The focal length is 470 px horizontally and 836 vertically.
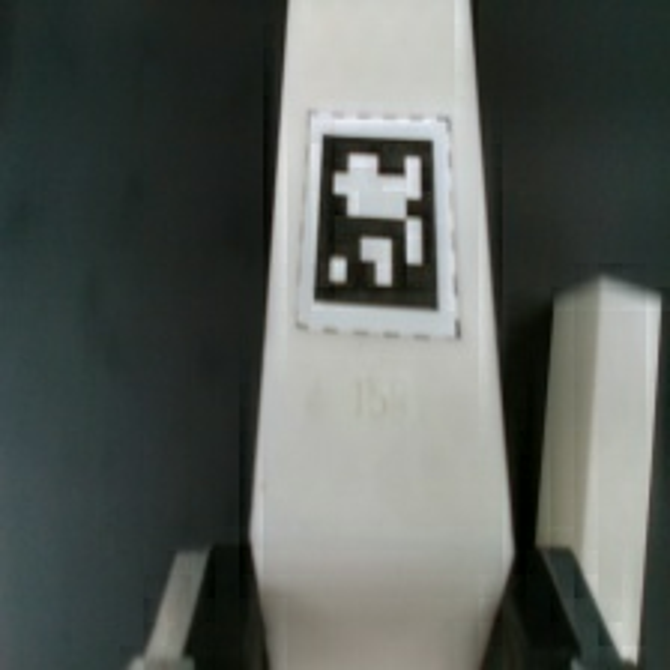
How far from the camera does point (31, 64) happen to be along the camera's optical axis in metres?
0.179

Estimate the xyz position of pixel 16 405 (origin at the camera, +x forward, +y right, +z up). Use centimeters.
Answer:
(16.8, -11.5, -1.5)

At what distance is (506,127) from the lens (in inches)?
7.55

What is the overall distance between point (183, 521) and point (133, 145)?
0.268 feet

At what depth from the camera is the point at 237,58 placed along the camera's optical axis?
0.610ft

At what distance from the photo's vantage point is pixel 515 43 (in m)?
0.196

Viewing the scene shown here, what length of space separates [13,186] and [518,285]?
19.2 cm

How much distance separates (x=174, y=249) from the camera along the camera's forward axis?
0.177m

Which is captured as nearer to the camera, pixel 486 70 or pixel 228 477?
pixel 228 477

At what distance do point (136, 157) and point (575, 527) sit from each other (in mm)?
172

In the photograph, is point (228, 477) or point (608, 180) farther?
point (608, 180)

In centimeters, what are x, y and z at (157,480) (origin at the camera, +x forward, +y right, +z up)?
(16.9, -6.5, -3.0)

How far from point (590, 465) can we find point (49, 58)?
20.9cm

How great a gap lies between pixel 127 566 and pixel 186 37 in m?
0.113

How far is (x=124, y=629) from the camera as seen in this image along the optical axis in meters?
0.164

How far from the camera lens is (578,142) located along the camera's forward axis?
194 millimetres

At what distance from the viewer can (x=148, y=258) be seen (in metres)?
0.176

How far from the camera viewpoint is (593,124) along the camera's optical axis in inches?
7.67

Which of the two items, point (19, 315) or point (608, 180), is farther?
point (608, 180)

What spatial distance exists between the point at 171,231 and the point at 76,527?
0.067 metres

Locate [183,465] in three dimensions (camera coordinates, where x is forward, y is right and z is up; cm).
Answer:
(17.0, -5.6, -2.7)
